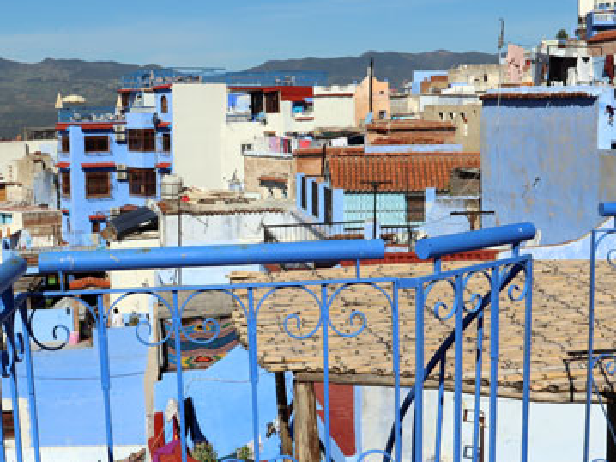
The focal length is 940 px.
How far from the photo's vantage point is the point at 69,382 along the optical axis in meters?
16.6

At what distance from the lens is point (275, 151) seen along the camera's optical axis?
33.5 m

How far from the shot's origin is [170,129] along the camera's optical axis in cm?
3919

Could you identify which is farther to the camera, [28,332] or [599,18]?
[599,18]

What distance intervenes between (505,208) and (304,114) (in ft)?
84.8

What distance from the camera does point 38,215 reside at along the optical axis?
37.4 m

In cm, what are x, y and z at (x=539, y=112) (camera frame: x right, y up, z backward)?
(373, 191, -1573)

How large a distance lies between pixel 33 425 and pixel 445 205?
1567 centimetres

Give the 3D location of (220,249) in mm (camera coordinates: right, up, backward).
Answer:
(-284, -61, -3041)

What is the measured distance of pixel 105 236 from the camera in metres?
28.7

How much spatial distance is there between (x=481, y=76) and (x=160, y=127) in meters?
21.7

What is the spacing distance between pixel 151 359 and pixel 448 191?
31.3ft

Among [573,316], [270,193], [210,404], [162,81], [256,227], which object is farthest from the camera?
[162,81]

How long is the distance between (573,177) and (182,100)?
26.4 m

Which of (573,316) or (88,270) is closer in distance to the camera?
(88,270)

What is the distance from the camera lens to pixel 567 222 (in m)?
15.3

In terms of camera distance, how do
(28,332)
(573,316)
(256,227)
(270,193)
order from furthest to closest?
(270,193), (256,227), (573,316), (28,332)

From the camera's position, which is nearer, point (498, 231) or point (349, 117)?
point (498, 231)

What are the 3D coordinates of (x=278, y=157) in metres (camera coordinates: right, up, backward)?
(-1.00, 2.50, -32.00)

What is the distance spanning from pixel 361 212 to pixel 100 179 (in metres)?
24.0

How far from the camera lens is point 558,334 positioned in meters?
4.46

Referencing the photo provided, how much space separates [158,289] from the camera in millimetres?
2859

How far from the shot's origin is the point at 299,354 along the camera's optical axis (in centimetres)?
390
